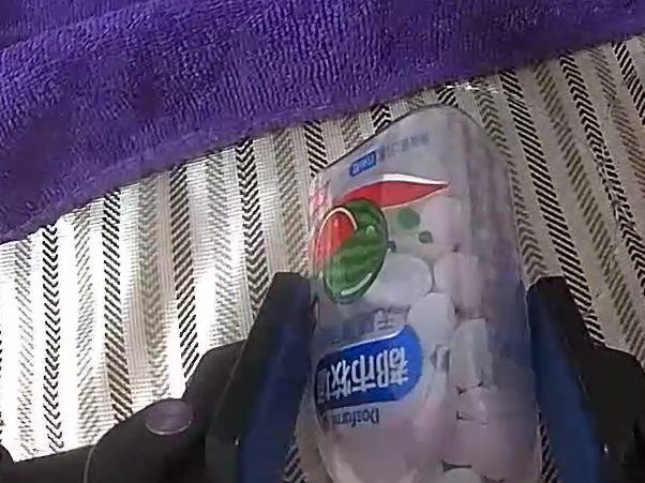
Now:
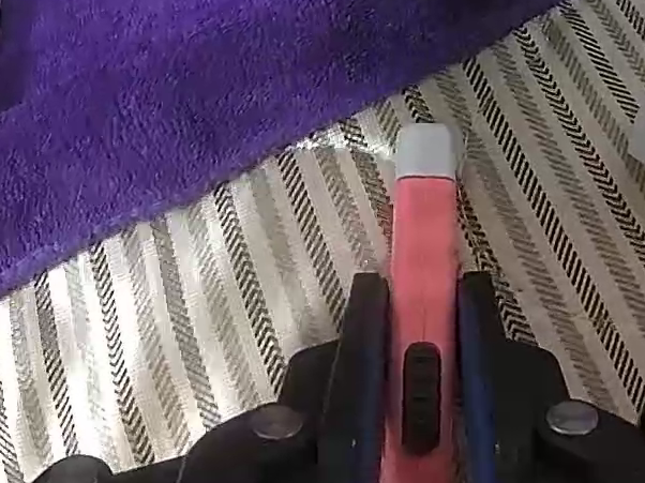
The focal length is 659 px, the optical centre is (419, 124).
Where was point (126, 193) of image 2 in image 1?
[297, 91]
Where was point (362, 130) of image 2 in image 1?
[518, 82]
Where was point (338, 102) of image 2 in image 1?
[504, 52]
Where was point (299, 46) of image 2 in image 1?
out of view
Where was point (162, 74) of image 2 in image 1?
out of view
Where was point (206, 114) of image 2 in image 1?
[394, 32]
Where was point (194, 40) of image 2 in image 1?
out of view
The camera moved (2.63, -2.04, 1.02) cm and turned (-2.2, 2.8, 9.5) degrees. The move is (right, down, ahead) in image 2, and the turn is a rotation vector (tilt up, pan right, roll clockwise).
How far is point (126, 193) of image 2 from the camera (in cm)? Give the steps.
Same point in image 1: (297, 91)
Lens distortion: too large to triangulate
Depth ≈ 12.4 cm
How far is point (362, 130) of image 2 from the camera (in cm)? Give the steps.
Same point in image 1: (518, 82)
Lens distortion: small
Corrected for the turn = (518, 82) rotated by (2.2, -2.8, -9.5) degrees = (475, 44)
Disparity in x = 475 − 362 = 113 px
Pixels from centre = 475 − 419 = 56 px
Depth = (focal length × move right − pixels from centre × move ahead) ÷ disparity = (659 × 2.63 − 56 × 1.02) ÷ 113 = (1733.17 − 57.12) ÷ 113 = 1676.05 ÷ 113 = 14.8 cm
